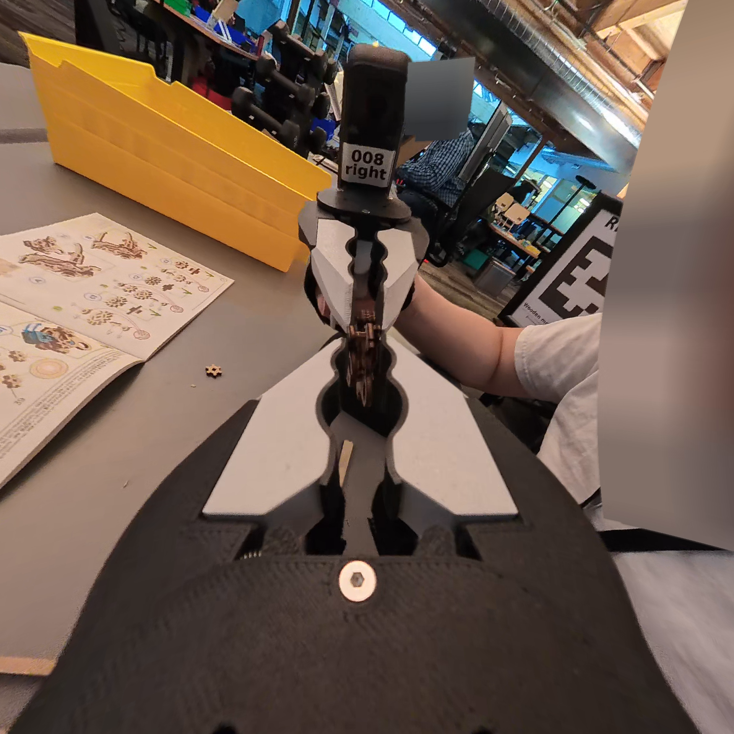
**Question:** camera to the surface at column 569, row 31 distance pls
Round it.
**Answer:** 14 ft

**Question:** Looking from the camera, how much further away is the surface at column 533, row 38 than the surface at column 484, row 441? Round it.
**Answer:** 14 ft

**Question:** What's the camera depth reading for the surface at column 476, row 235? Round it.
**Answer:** 14 ft

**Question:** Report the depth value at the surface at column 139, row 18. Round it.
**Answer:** 9 ft

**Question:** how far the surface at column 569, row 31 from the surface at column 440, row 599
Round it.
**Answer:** 22 ft

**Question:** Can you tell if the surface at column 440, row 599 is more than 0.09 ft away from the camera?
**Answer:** yes

